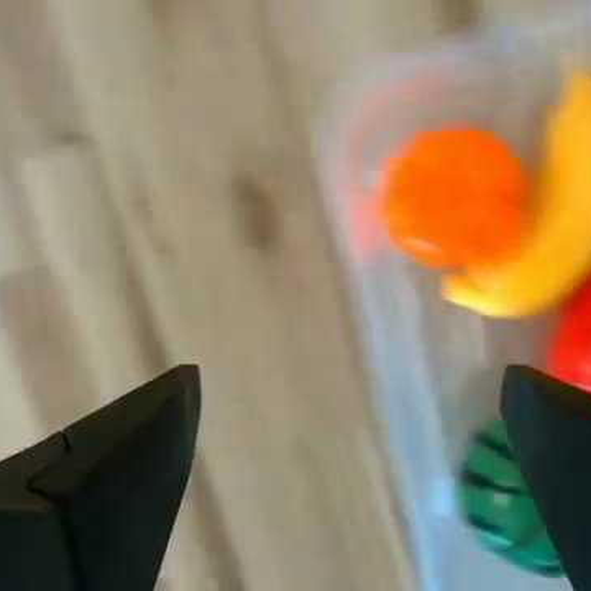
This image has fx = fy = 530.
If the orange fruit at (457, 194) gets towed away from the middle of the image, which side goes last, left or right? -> left
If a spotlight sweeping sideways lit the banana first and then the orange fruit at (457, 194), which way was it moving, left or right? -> left
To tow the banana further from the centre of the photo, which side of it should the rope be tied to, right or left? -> right
